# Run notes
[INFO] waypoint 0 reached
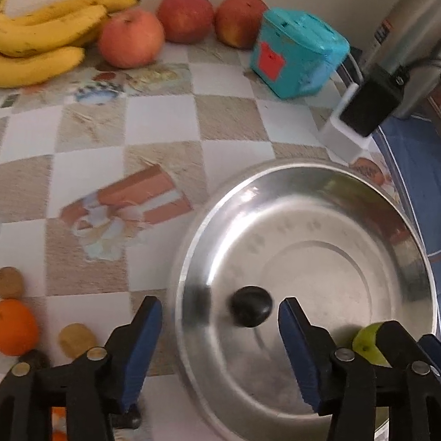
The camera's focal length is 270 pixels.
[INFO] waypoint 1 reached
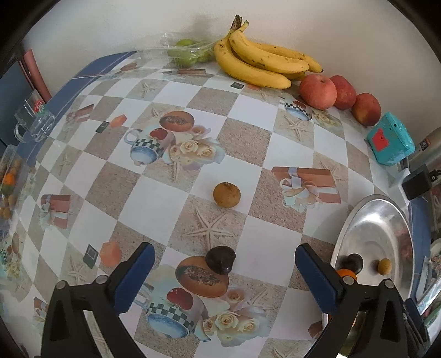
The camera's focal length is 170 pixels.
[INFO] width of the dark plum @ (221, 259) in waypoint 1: 2.6 cm.
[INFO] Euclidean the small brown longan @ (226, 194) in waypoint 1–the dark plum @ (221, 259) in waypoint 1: 6.1 cm.
